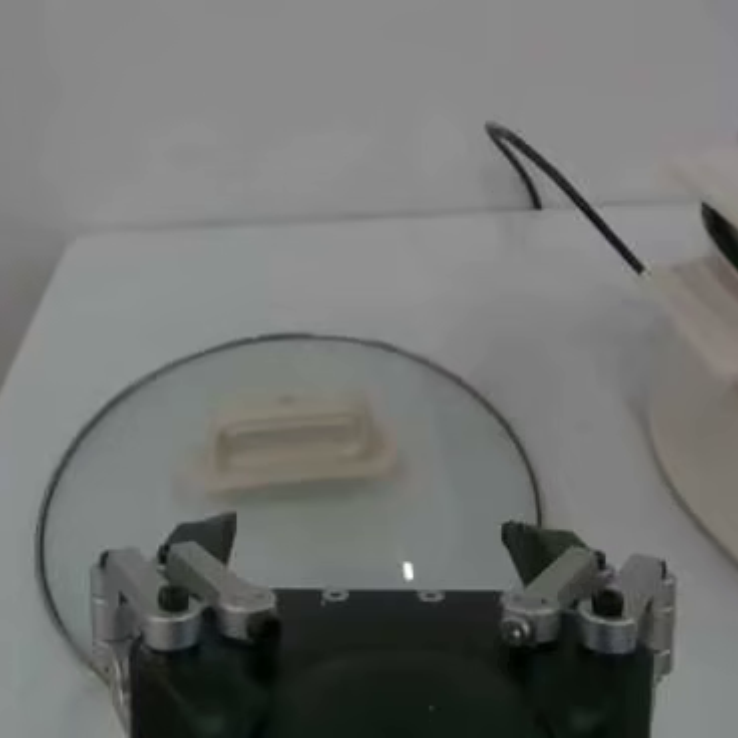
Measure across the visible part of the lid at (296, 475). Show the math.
True size ≈ 27.2 cm
Endpoints: (42, 513), (518, 442)
Size in the image = √((518 − 42)² + (513 − 442)²) = 481 px
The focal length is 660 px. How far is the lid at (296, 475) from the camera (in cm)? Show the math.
Distance = focal length × true size ÷ size in the image = 660 × 27.2 ÷ 481 = 37.3 cm
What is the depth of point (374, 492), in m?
0.366
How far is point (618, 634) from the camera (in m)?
0.143
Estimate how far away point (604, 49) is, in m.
0.564
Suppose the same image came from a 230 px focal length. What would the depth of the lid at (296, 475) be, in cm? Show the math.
Distance = focal length × true size ÷ size in the image = 230 × 27.2 ÷ 481 = 13.0 cm
